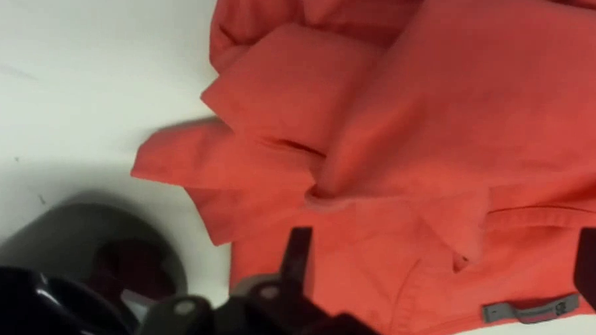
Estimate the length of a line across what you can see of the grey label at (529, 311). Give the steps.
Real span ≈ 6.7 cm
Edges: (483, 317), (578, 305)
Span in pixels = √((578 - 483)² + (317 - 305)²) = 96 px
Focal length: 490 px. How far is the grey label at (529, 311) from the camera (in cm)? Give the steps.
Distance = focal length · real span / span in pixels = 490 · 6.7 / 96 = 34.2 cm
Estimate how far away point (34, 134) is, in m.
0.288
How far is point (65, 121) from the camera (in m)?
0.286
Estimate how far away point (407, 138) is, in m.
0.231
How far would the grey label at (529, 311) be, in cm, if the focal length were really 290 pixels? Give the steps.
Distance = focal length · real span / span in pixels = 290 · 6.7 / 96 = 20.2 cm
